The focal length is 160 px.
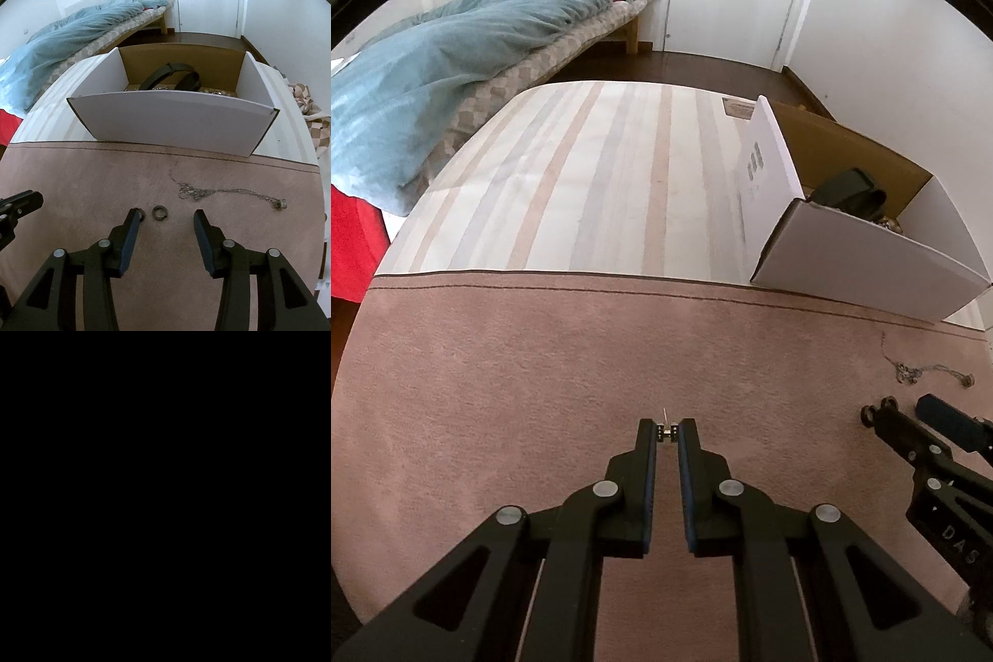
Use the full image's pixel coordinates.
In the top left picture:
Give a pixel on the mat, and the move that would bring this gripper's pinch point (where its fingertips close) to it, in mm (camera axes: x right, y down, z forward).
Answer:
(91,178), offset (-81, -29, 27)

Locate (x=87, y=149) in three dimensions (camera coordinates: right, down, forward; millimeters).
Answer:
(-95, -21, 175)

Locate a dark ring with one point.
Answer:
(158, 213)

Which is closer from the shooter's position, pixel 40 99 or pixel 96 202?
pixel 96 202

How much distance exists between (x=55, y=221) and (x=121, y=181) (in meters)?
0.091

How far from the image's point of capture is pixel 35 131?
0.212 metres

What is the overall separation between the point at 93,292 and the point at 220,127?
5.30 inches

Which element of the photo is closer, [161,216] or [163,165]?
[161,216]

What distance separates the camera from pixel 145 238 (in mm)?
123

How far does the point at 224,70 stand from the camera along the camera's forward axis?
0.570 ft

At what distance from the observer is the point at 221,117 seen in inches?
4.36

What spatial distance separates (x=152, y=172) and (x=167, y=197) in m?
0.030

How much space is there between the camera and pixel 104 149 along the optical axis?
6.71 inches

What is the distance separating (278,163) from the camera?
144 millimetres

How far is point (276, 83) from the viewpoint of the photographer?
219 mm

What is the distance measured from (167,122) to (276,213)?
134mm

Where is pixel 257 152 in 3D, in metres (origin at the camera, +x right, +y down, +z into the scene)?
(0.101, -0.016, 0.152)

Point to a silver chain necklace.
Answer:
[203,192]

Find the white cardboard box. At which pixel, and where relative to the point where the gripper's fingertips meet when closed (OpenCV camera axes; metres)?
(172, 120), offset (0.004, -0.080, -0.002)

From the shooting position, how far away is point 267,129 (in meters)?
0.107

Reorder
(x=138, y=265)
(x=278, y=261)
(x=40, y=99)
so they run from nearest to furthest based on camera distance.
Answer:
(x=278, y=261)
(x=138, y=265)
(x=40, y=99)
